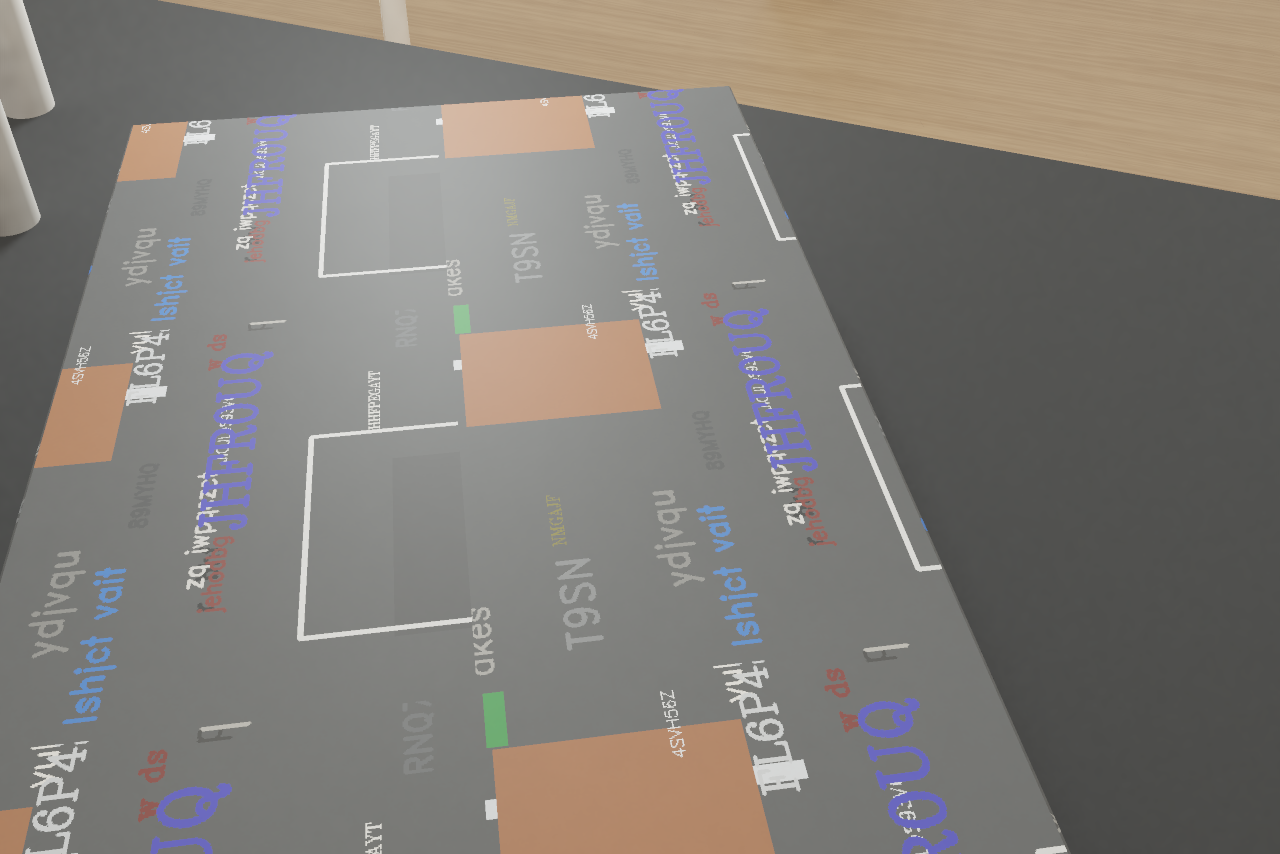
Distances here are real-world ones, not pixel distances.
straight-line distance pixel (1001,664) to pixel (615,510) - 10.7 cm
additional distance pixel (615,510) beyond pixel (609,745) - 4.4 cm
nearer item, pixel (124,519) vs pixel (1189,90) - pixel (124,519)
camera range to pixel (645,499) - 27.4 cm
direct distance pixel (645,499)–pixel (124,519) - 10.8 cm
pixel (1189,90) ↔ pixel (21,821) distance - 197.8 cm
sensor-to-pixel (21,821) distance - 21.6 cm
